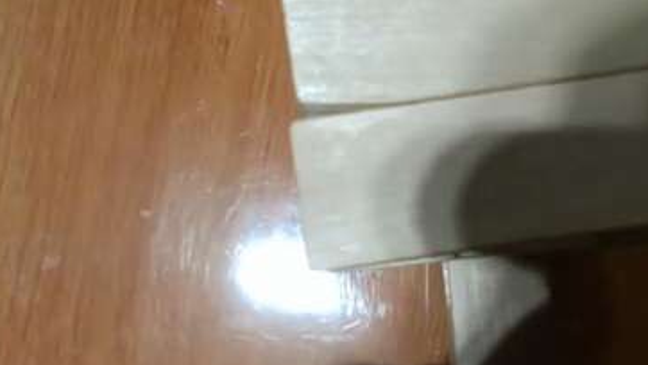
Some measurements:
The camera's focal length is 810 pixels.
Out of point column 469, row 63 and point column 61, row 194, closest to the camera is point column 469, row 63.
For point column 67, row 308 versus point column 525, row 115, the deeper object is point column 67, row 308.
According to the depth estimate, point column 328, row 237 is 5.0 inches from the camera.
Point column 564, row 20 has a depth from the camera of 5.0 inches.
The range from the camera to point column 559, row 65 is 5.0 inches.
